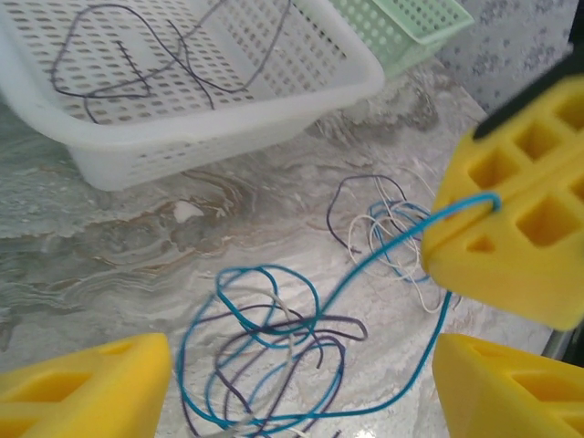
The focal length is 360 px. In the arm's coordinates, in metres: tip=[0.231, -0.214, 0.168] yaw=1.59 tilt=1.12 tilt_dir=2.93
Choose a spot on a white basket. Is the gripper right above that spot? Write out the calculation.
White basket: at (319, 70)
Spot straight below the gripper: (189, 418)
Offset right in the picture ≈ 0.054 m
Offset up in the picture ≈ 0.278 m
Picture right, in the arm's axes = (cos(yaw), sin(yaw)) = (cos(1.59), sin(1.59)) = (-0.019, 1.000)
Picture up, in the arm's axes = (-sin(yaw), cos(yaw)) = (-1.000, -0.019)
Move = offset right × picture right + offset up × picture up = 0.054 × (-0.019, 1.000) + 0.278 × (-1.000, -0.019) = (-0.279, 0.049) m
New position = tip + move = (0.231, -0.214) + (-0.279, 0.049) = (-0.048, -0.165) m
Distance to move = √((-0.279)² + 0.049²) = 0.283 m
Lined up (within 0.02 m)? 0.283 ≥ 0.02, so no
